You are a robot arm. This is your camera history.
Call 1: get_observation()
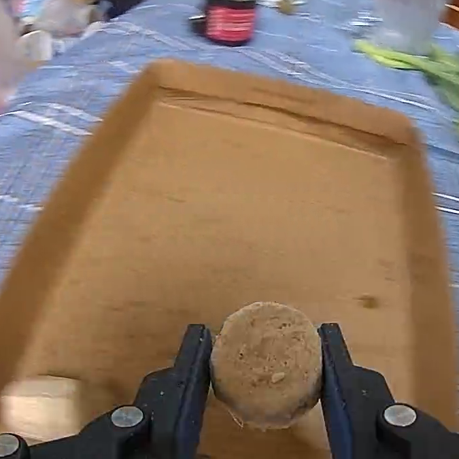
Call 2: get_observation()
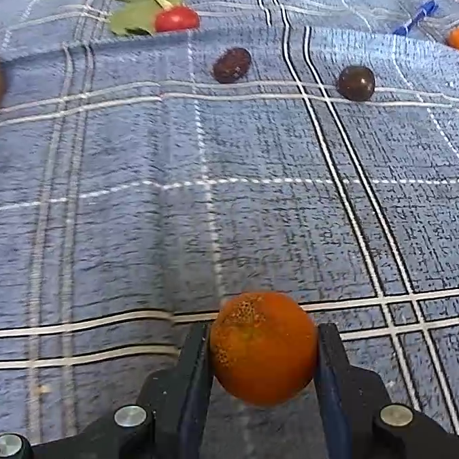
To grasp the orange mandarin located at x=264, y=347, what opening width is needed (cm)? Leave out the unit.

2.7

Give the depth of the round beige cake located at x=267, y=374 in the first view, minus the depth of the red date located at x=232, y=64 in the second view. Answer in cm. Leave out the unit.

-15.7

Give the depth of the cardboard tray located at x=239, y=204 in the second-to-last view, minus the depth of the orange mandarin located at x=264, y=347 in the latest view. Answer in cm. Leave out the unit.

15.5

